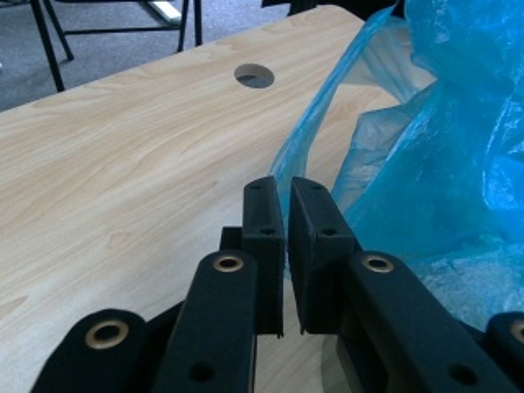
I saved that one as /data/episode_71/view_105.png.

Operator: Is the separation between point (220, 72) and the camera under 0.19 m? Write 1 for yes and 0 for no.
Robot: 0
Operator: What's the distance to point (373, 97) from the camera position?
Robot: About 0.45 m.
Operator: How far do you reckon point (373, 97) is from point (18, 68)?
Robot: Roughly 1.36 m in a straight line.
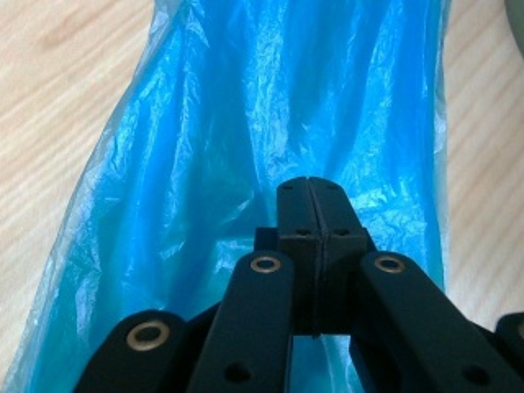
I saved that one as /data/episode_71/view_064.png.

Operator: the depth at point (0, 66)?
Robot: It's 0.13 m away.
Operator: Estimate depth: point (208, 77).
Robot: Approximately 0.13 m.
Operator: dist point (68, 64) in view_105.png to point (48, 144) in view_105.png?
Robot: Close to 1.21 m.
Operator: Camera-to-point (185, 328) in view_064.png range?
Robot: It's roughly 0.06 m from the lens.
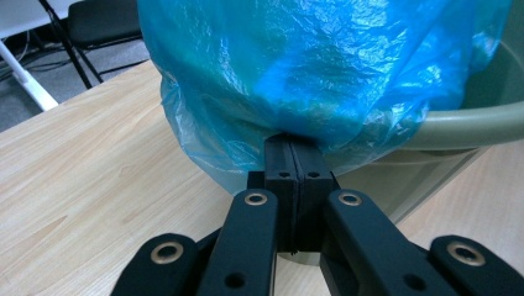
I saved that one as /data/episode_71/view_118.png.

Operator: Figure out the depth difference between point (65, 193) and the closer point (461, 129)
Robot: Point (65, 193) is 0.20 m farther back.
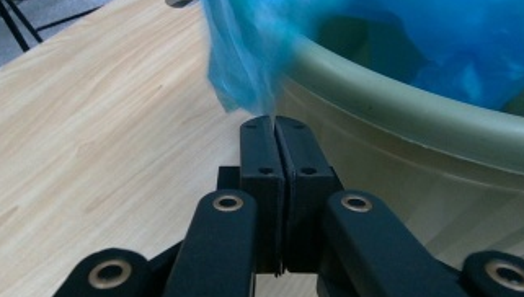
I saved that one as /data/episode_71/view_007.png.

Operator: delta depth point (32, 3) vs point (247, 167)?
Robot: About 1.50 m.
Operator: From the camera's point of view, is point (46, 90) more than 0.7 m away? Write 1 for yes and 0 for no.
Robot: 0
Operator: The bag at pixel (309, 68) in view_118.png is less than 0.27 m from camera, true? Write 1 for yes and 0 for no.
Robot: 1
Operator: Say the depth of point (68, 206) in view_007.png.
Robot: Somewhere near 0.29 m.
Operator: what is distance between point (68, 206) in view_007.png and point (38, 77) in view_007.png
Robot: I'd say 0.19 m.
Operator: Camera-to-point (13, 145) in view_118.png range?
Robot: It's 0.35 m away.
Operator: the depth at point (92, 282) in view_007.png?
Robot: Close to 0.05 m.
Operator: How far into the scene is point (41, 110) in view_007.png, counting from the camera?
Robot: 0.36 m or so.
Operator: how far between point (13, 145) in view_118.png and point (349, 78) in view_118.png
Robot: Somewhere around 0.43 m.
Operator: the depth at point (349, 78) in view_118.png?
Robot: 0.12 m.
